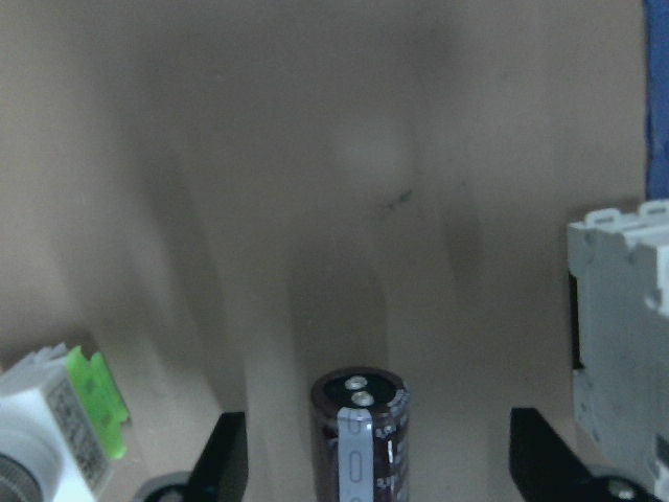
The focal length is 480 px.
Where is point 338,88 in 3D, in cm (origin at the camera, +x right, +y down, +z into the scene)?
(0.0, -4.9, 14.7)

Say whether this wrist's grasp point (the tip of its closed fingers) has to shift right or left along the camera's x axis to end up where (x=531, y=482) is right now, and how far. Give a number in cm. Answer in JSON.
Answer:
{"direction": "right", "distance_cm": 4.0}

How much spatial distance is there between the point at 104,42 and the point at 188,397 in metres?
0.115

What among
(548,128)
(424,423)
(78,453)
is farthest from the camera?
(424,423)

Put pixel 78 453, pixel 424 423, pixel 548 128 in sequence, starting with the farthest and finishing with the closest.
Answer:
pixel 424 423 > pixel 548 128 > pixel 78 453

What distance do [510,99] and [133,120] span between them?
0.380 ft

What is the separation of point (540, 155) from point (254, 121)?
92 millimetres

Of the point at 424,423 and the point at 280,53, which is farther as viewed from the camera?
the point at 424,423

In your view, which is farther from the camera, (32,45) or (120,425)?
(120,425)

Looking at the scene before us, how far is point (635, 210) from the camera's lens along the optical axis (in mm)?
163

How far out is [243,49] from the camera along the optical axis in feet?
0.466

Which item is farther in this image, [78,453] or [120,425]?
[120,425]

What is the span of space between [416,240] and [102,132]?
102 millimetres

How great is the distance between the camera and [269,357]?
166 millimetres

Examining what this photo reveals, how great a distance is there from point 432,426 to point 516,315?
51 mm

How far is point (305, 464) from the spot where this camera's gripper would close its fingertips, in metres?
0.035

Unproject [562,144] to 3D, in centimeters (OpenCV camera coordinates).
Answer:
(7.2, -3.4, 15.6)

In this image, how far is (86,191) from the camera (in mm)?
148

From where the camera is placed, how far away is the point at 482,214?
0.160m

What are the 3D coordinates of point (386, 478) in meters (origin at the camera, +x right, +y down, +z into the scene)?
(0.015, 0.072, 0.153)

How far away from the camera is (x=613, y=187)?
161 mm

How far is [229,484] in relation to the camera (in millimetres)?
125

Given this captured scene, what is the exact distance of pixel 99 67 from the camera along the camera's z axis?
0.140 m

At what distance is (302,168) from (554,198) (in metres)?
0.084

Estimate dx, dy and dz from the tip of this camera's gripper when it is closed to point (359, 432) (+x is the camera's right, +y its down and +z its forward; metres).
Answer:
(-0.006, -0.002, -0.012)

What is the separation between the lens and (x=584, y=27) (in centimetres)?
14.8

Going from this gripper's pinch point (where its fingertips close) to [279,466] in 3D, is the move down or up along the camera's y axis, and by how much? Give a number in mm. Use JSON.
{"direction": "down", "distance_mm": 21}
